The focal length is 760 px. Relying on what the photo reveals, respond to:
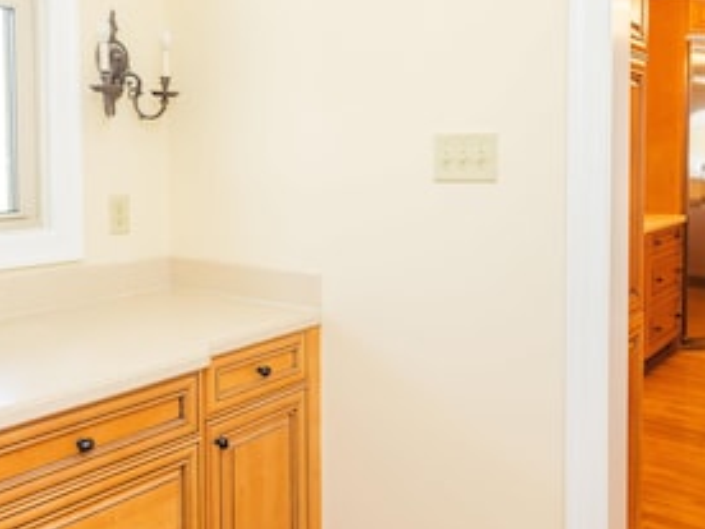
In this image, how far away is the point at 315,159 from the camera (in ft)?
6.89

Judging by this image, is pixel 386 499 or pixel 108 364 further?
pixel 386 499

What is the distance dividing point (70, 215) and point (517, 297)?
127cm

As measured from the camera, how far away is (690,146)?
525 centimetres

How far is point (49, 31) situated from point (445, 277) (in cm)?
130

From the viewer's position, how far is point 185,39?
235 centimetres

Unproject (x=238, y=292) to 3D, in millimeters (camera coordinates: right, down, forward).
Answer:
(-345, 77, 2305)

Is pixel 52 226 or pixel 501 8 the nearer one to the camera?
pixel 501 8

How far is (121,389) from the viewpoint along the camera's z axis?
1.57m

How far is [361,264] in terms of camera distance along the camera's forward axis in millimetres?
2046

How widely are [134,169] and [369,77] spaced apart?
843 mm

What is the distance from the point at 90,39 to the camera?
2153 millimetres

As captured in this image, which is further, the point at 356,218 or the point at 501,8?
the point at 356,218

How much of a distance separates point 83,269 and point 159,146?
47 centimetres

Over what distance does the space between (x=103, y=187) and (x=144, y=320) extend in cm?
49

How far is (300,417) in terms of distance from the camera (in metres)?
2.11

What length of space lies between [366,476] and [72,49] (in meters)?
1.45

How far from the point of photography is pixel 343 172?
205cm

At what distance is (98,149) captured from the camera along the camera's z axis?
2231 millimetres

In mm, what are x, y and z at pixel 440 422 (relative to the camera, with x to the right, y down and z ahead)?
(221, 392, 1967)

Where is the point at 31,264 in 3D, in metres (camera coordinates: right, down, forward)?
(-0.89, -0.01, 2.09)
